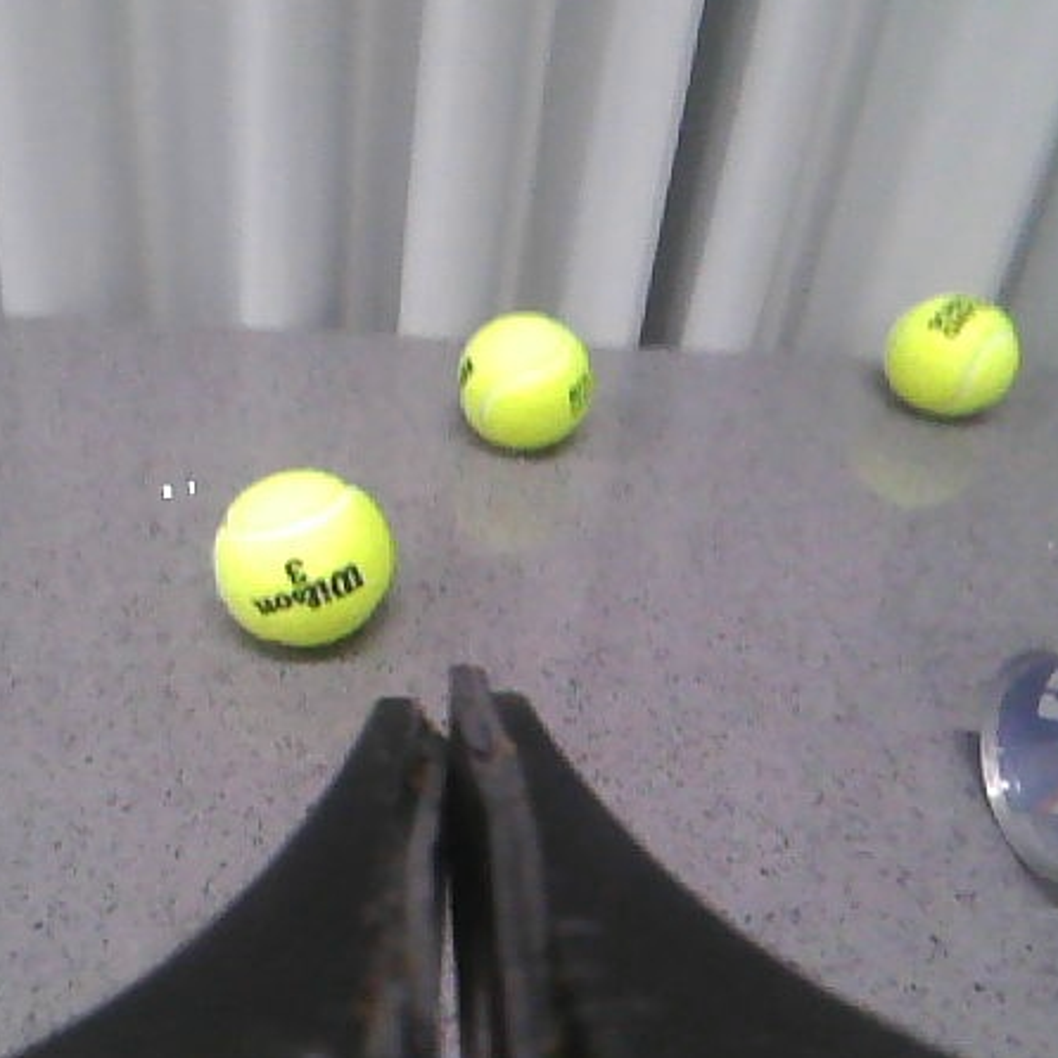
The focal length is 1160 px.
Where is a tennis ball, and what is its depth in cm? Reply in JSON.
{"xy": [307, 558], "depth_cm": 41.5}
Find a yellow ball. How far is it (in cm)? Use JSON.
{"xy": [950, 352], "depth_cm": 61.1}
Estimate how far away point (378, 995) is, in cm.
6.8
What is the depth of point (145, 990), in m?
0.067
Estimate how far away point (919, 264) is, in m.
0.691
